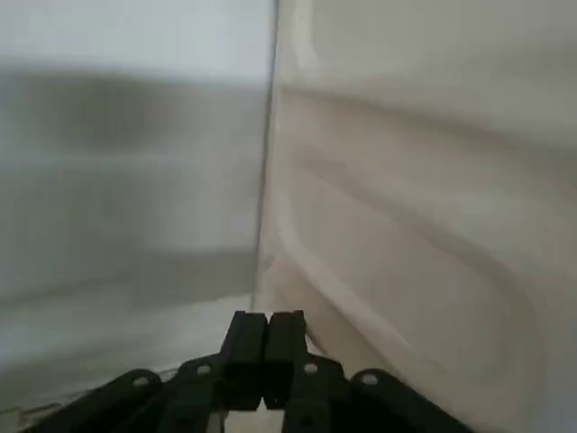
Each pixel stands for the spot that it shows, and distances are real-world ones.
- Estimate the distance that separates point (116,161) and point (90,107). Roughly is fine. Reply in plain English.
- Best guess: 23 millimetres.
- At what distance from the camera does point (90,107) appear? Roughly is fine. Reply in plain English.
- Maybe 135 millimetres.
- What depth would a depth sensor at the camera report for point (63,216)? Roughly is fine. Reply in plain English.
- Around 146 millimetres.
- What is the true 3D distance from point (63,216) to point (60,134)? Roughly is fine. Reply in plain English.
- I get 34 millimetres.
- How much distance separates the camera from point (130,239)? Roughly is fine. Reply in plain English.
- Approximately 163 millimetres.
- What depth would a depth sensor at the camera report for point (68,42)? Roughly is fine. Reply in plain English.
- It's roughly 125 millimetres from the lens.
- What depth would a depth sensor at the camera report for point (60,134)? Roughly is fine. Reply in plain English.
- Roughly 135 millimetres from the viewpoint.
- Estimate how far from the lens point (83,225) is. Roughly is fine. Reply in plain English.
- Roughly 151 millimetres from the viewpoint.
